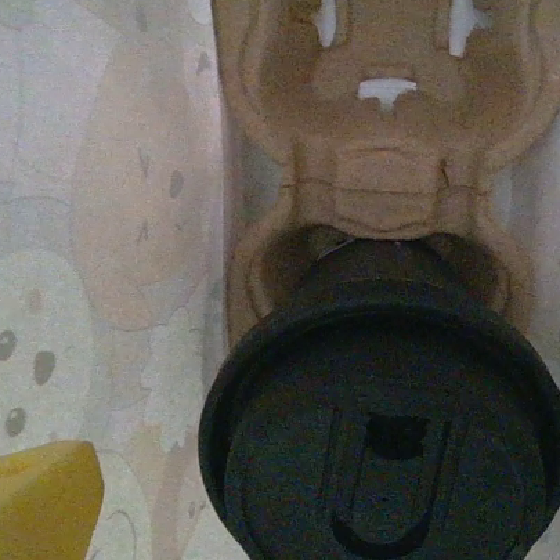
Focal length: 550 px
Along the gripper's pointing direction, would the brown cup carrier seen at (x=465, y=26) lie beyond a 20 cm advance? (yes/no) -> no
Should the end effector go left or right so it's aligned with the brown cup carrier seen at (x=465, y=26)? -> right
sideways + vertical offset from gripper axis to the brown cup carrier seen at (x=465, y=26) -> right by 3.9 cm; up by 6.5 cm
